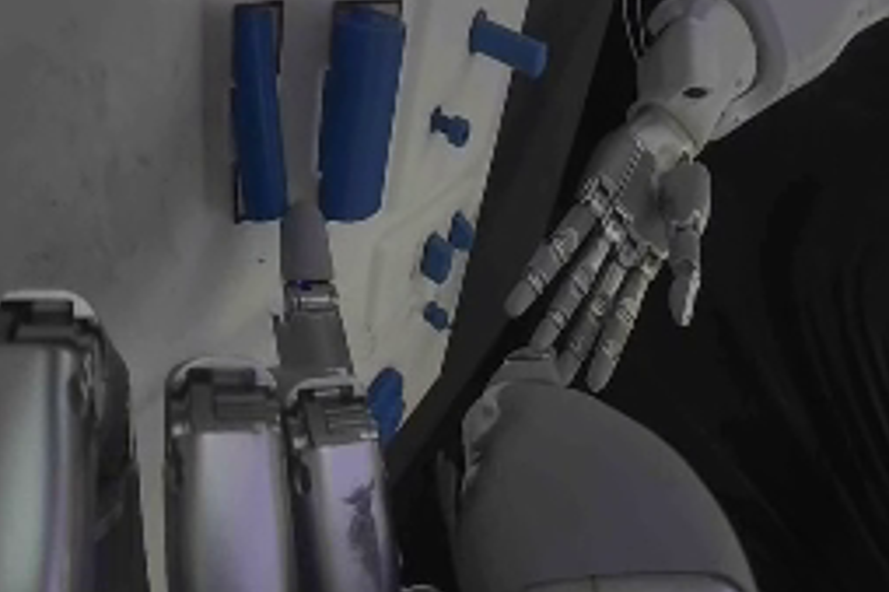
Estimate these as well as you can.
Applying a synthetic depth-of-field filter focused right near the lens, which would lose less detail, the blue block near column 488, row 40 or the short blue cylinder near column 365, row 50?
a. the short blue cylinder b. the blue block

a.

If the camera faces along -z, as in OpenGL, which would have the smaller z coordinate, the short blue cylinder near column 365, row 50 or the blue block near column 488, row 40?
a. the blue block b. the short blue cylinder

a.

